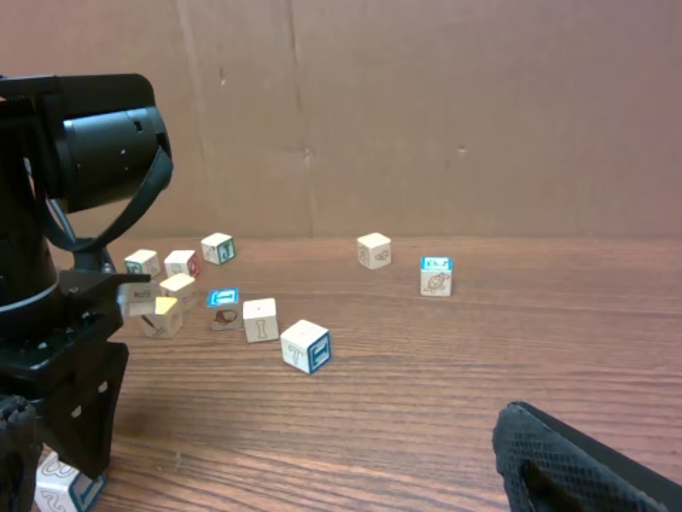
more distant: the pale cube at (306, 336) or the green-faced cube at (218, 246) ... the green-faced cube
the pale cube at (306, 336) breadth ... 1.8 in
